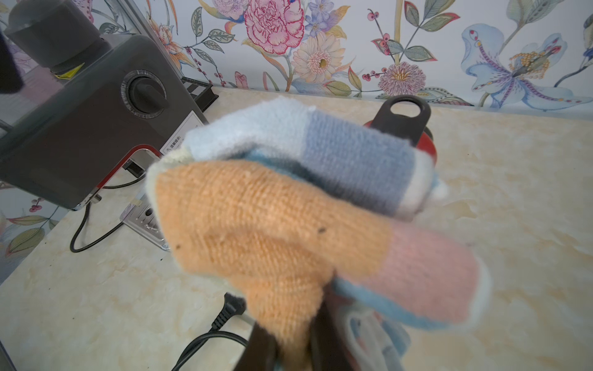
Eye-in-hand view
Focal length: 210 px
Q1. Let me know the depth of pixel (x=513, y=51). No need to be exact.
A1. Around 344 mm

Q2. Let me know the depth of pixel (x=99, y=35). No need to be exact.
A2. Around 255 mm

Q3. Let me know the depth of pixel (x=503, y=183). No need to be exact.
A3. Around 329 mm

